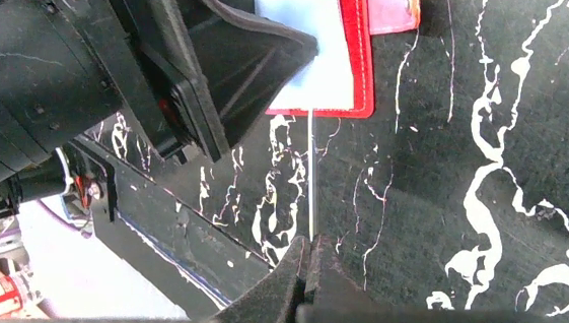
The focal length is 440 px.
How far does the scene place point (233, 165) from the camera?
0.325 meters

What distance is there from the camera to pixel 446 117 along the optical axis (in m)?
0.201

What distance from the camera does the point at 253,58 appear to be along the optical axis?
0.207 meters

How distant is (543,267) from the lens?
0.181 meters

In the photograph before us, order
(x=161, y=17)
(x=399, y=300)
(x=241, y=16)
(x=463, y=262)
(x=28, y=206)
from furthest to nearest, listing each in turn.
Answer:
1. (x=28, y=206)
2. (x=399, y=300)
3. (x=463, y=262)
4. (x=241, y=16)
5. (x=161, y=17)

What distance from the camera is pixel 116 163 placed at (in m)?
0.468

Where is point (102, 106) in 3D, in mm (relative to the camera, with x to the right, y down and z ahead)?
(-69, -21, 178)

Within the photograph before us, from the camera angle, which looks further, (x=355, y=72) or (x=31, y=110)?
(x=355, y=72)

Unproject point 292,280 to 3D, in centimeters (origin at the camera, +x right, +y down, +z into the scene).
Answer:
(0.2, 2.8, 10.0)

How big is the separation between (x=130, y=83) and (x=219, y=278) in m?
0.249

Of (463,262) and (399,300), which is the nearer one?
(463,262)

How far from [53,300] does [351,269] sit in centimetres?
68.2

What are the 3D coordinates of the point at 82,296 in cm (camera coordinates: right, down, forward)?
(-28.9, 19.5, 65.5)

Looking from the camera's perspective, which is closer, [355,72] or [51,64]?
[51,64]

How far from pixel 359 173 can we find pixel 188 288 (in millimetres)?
247

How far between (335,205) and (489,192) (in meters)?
0.096

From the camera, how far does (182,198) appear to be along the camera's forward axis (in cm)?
38.9

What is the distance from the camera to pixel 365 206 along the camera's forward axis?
0.809ft

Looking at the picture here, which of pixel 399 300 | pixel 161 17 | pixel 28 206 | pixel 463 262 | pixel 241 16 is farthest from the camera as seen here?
pixel 28 206

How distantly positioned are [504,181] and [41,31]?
18.8cm

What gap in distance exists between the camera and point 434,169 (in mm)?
211

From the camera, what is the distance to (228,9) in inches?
6.91
